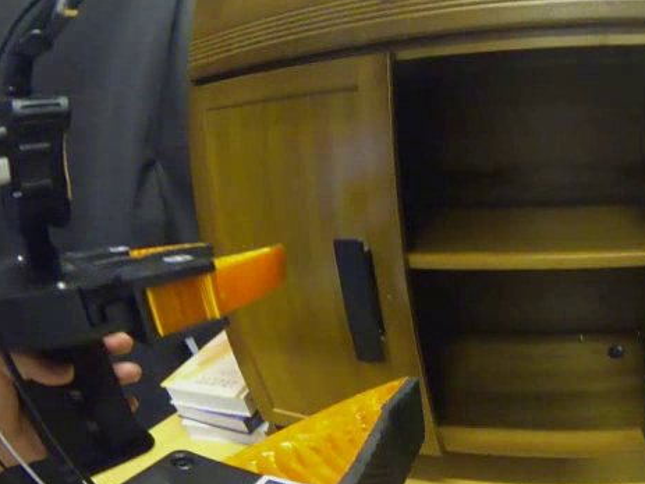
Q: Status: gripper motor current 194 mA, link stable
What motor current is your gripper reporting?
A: 194 mA
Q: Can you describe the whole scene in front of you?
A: I see a wooden cabinet with a door on the left and open shelves on the right. A stack of books sits beside it, with dark fabric hanging behind. Black gripper parts with orange pads reach in from the left and bottom, and a person's hand is at the left edge.
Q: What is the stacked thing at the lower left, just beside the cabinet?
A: It is a stack of books.
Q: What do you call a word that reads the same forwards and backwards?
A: It is called a palindrome.
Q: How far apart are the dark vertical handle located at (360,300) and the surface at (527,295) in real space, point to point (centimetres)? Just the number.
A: 41.1
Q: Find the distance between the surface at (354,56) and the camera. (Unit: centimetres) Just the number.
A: 38.6
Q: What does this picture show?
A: It shows a gripper with orange pads in front of a wooden cabinet that has a door and some empty-looking shelves.
